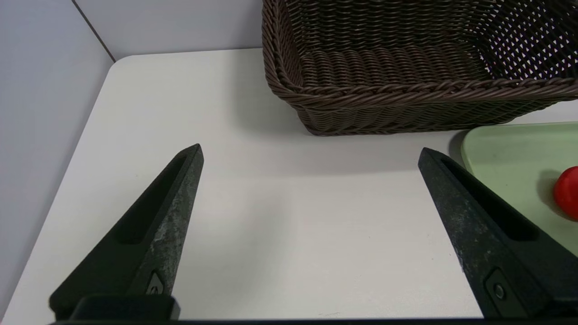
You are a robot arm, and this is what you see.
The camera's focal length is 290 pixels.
The spot at (393,75) sits 355 millimetres from the camera.
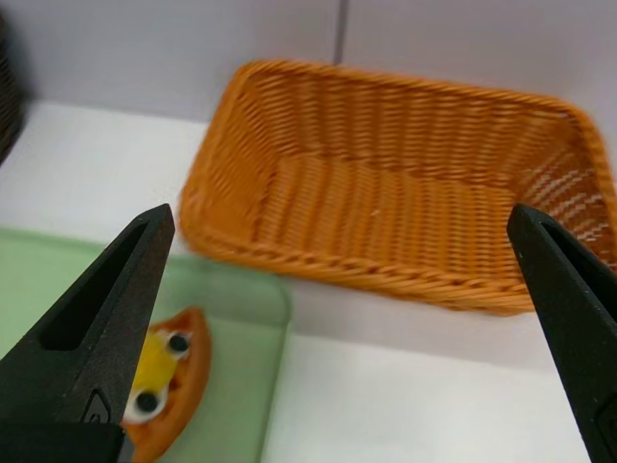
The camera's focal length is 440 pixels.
The spot at (162,24) sits 373 millimetres from the camera.
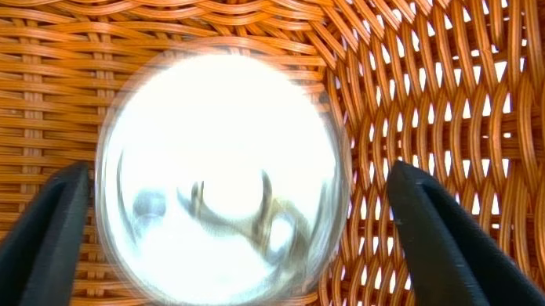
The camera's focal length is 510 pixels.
The spot at (96,117) sits 165 millimetres from the camera.
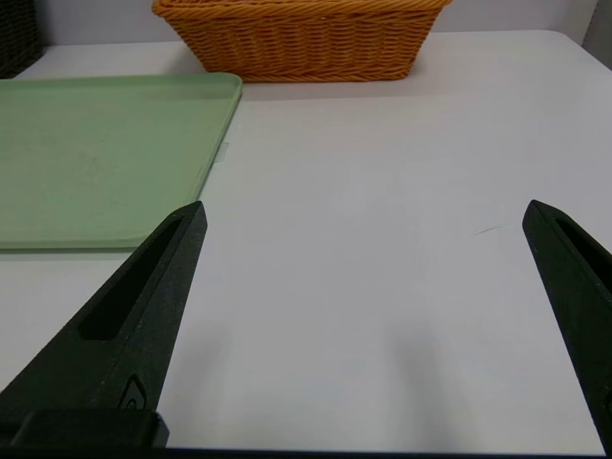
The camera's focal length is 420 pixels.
The spot at (479,65) sits 460 millimetres from the camera.
